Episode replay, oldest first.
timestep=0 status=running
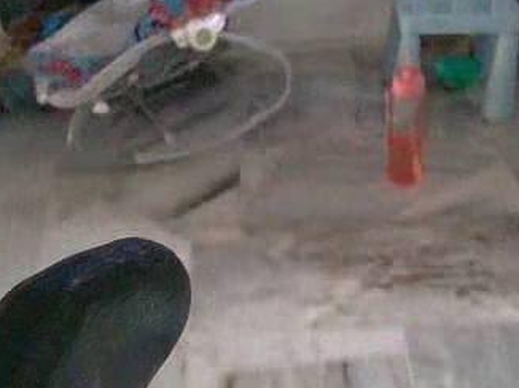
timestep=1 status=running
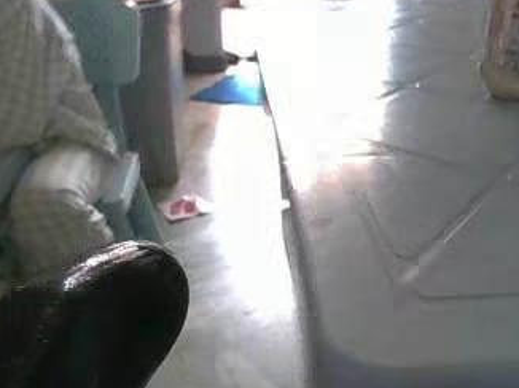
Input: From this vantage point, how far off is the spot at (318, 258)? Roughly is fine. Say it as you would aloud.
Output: Two hundred thirty-nine millimetres
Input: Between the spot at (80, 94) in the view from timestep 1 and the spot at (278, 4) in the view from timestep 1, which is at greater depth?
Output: The spot at (80, 94) in the view from timestep 1
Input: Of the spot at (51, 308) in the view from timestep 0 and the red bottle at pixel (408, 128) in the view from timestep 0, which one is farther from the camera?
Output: The red bottle at pixel (408, 128) in the view from timestep 0
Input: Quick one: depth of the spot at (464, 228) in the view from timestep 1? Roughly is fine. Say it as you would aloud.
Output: Two hundred fifty-six millimetres
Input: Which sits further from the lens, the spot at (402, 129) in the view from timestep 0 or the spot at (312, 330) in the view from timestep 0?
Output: The spot at (402, 129) in the view from timestep 0
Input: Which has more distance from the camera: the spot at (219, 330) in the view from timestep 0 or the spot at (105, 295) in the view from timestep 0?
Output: The spot at (219, 330) in the view from timestep 0
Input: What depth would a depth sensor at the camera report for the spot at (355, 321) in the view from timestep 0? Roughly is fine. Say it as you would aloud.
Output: One thousand ninety-six millimetres
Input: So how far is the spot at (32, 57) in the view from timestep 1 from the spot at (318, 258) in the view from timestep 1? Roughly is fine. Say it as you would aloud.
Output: Nine hundred sixty-eight millimetres
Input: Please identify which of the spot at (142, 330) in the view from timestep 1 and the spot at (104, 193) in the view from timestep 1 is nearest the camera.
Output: The spot at (142, 330) in the view from timestep 1
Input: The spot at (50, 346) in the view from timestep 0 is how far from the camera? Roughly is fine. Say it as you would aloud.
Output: Sixty-seven millimetres
